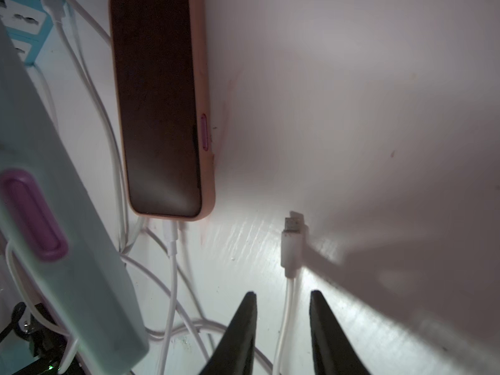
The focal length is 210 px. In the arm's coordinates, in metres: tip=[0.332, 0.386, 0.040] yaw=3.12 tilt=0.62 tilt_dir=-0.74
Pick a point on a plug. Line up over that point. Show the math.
Plug: pixel (292, 250)
Where the gripper would land: (301, 281)
Error right in the image ~ -0.003 m
Error up in the image ~ 0.017 m
Image right, in the arm's axes = (cos(yaw), sin(yaw)) = (cos(3.12), sin(3.12)) = (-1.000, 0.022)
Image up, in the arm's axes = (-sin(yaw), cos(yaw)) = (-0.022, -1.000)
Move = error right * image right + error up * image up = -0.003 * (-1.000, 0.022) + 0.017 * (-0.022, -1.000) = (0.003, -0.017) m
Target = tip + move = (0.332, 0.386) + (0.003, -0.017) = (0.335, 0.369) m
Distance to move = sqrt(0.003**2 + (-0.017)**2) = 0.017 m
Lined up before moving (within 0.02 m)? 0.017 < 0.02, so yes
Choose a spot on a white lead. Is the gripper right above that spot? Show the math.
White lead: pixel (170, 247)
Where the gripper would land: (301, 281)
Error right in the image ~ -0.101 m
Error up in the image ~ 0.002 m
Image right, in the arm's axes = (cos(yaw), sin(yaw)) = (cos(3.12), sin(3.12)) = (-1.000, 0.022)
Image up, in the arm's axes = (-sin(yaw), cos(yaw)) = (-0.022, -1.000)
Move = error right * image right + error up * image up = -0.101 * (-1.000, 0.022) + 0.002 * (-0.022, -1.000) = (0.101, -0.004) m
Target = tip + move = (0.332, 0.386) + (0.101, -0.004) = (0.433, 0.382) m
Distance to move = sqrt(0.101**2 + (-0.004)**2) = 0.101 m
Lined up (within 0.02 m)? 0.101 >= 0.02, so no
